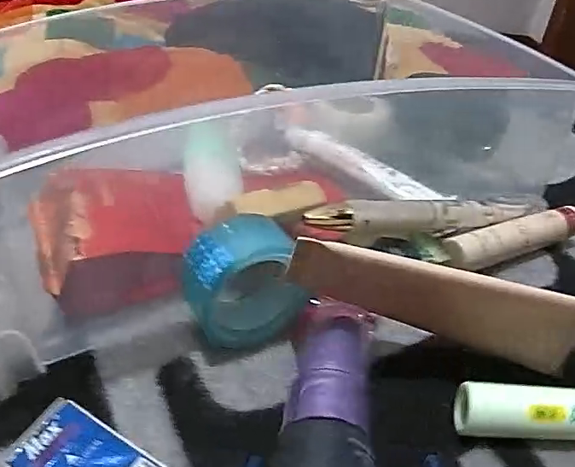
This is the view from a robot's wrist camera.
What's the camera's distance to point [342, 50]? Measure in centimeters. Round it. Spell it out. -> Thirty-two centimetres.
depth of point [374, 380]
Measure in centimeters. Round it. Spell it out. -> Fifteen centimetres.
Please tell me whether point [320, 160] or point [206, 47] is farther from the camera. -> Point [206, 47].
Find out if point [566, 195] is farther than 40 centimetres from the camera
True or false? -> False.
